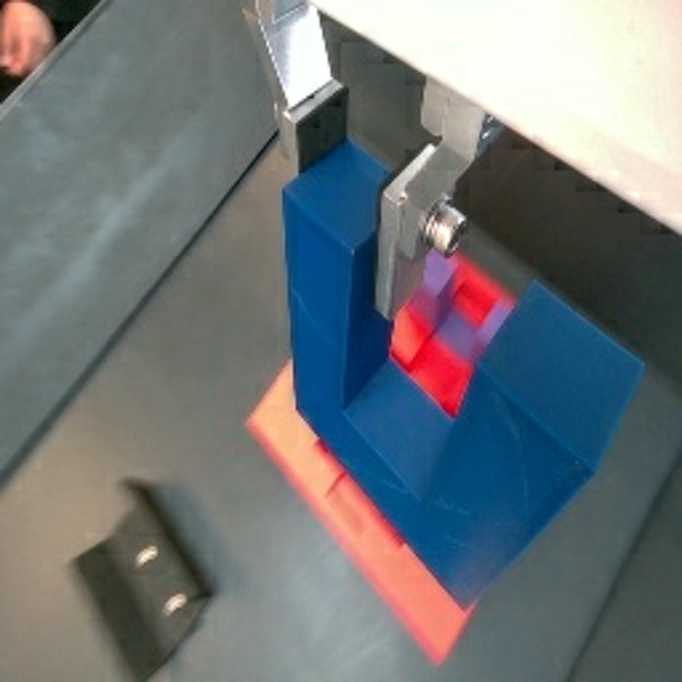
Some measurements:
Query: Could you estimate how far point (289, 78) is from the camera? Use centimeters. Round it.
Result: 12 centimeters
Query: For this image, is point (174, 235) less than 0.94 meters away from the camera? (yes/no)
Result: yes
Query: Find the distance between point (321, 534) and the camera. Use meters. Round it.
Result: 0.42 meters
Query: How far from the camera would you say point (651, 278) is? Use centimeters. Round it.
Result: 36 centimeters
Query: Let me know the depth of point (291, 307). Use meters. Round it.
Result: 0.15 meters
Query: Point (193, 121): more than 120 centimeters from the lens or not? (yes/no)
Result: no
